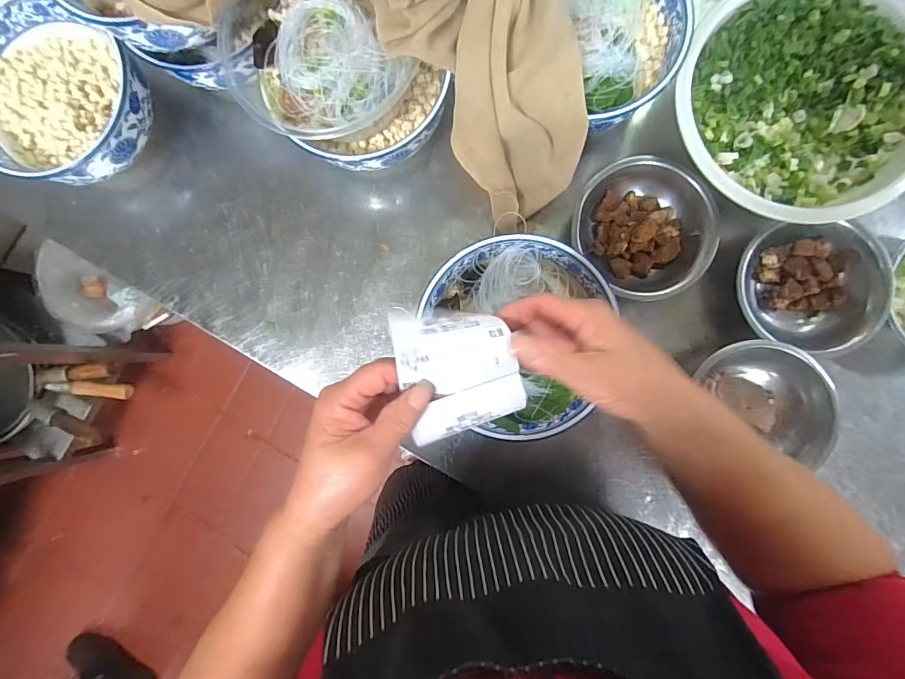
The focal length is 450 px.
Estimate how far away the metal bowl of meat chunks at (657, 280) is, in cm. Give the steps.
Opposite edges: (570, 230), (719, 230)
Actual size ≈ 14.2 cm
Size in pixels = 719 − 570 = 149 px
Depth = focal length × actual size ÷ size in pixels = 450 × 14.2 ÷ 149 = 42.9 cm
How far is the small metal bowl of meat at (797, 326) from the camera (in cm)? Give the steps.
Opposite edges: (735, 288), (892, 288)
Actual size ≈ 14.8 cm
Size in pixels = 892 − 735 = 157 px
Depth = focal length × actual size ÷ size in pixels = 450 × 14.8 ÷ 157 = 42.4 cm
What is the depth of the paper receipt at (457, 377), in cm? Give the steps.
Opposite edges: (396, 310), (430, 444)
Actual size ≈ 8.8 cm
Size in pixels = √((430 − 396)² + (444 − 310)²) = 138 px
Depth = focal length × actual size ÷ size in pixels = 450 × 8.8 ÷ 138 = 28.7 cm
